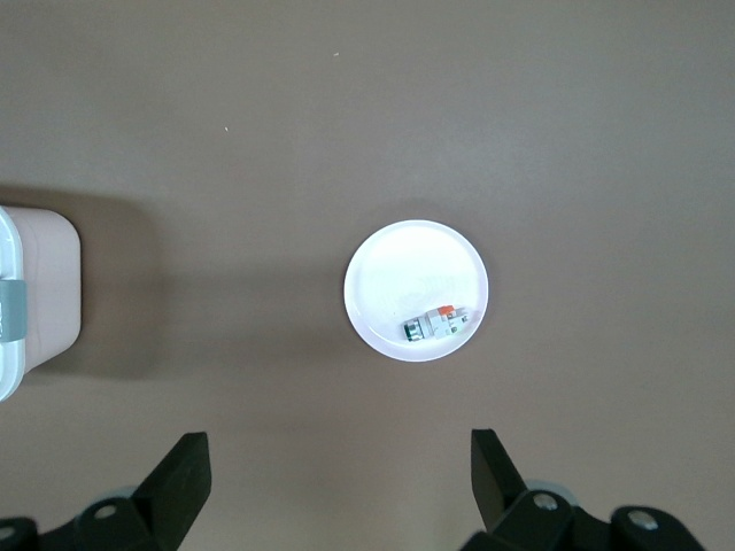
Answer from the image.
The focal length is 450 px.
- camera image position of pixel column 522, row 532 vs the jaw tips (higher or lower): lower
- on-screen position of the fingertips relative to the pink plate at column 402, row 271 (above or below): below
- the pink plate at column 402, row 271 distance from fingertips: 16.8 inches
